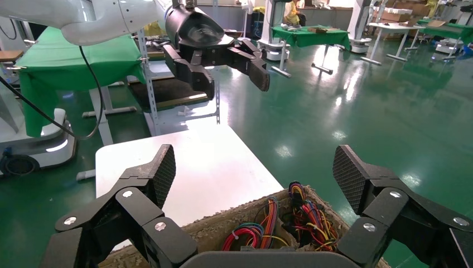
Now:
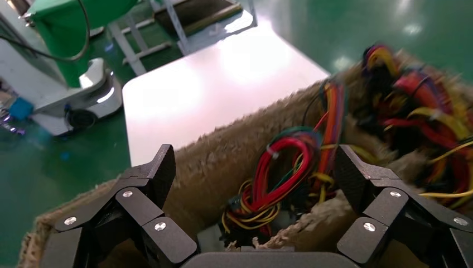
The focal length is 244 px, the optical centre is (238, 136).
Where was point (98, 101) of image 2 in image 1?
[47, 151]
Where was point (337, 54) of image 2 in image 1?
[279, 149]
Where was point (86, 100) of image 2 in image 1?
[33, 147]
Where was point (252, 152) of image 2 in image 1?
[222, 233]
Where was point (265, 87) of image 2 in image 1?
[223, 176]
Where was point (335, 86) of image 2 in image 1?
[273, 202]
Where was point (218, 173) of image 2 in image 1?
[199, 245]
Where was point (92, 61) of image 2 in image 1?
[55, 111]
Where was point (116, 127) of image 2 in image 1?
[57, 180]
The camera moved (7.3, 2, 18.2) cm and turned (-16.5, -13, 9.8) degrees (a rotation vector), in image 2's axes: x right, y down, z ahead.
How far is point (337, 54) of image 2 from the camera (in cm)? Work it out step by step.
In image 1: (279, 149)
Lens distortion: small
Corrected for the turn = (279, 149) rotated by (16.5, 13, -9.8) degrees = (337, 63)
Parallax in y = 63 - 54 = 9 px, too small to triangulate
Estimated depth: about 189.2 cm
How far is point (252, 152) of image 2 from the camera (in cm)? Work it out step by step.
In image 1: (222, 233)
Lens distortion: small
Corrected for the turn = (222, 233) rotated by (16.5, 13, -9.8) degrees = (287, 156)
Parallax in x = 287 - 252 = 35 px
Pixels from centre = 287 - 238 = 49 px
Depth = (focal length * move right - pixels from centre * move ahead) / parallax = (244 * 7.3 - 49 * 18.2) / 35 = (1781.2 - 891.8) / 35 = 889.4 / 35 = 25.4 cm
